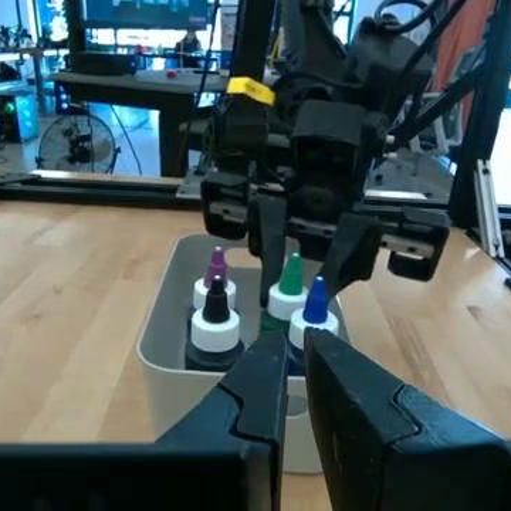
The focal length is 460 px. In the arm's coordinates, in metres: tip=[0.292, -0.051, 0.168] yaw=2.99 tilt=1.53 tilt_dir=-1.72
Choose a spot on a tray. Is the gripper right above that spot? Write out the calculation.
Tray: pixel (163, 348)
Going straight down, the gripper lands: below the image
Offset right in the image ≈ -0.061 m
Offset up in the image ≈ 0.181 m
Image right, in the arm's axes = (cos(yaw), sin(yaw)) = (cos(2.99), sin(2.99)) = (-0.989, 0.151)
Image up, in the arm's axes = (-sin(yaw), cos(yaw)) = (-0.151, -0.989)
Move = offset right · image right + offset up · image up = -0.061 · (-0.989, 0.151) + 0.181 · (-0.151, -0.989) = (0.033, -0.188) m
Goal = tip + move = (0.292, -0.051) + (0.033, -0.188) = (0.325, -0.239) m
Length of the move = √(0.033² + (-0.188)²) = 0.191 m
Lined up (within 0.02 m)? 0.191 ≥ 0.02, so no
